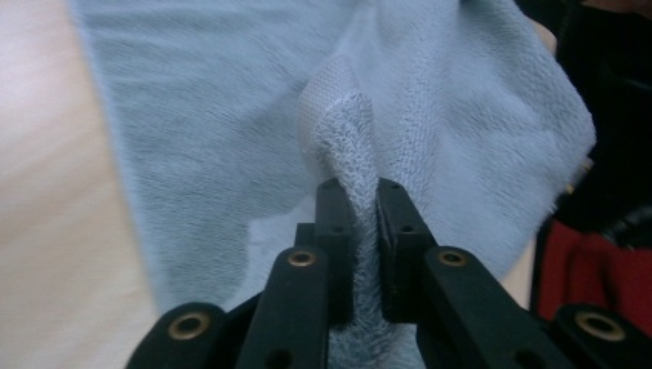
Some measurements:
From the camera, how far is pixel (276,279)? No need to be exact. Say it as you would aloud. Six centimetres.
Is pixel (11,185) or pixel (531,40) the nearer one? Pixel (11,185).
How far apart, point to point, are pixel (276,279) and pixel (126,223)? No need to be exact. Say it as you would aloud. Eleven centimetres.
Which of pixel (74,180) and pixel (585,192) is at the greater distance from the camera? Pixel (585,192).
What's the z-distance of pixel (53,183) from the camera? No need to be exact. Say it as you would aloud. Fourteen centimetres.
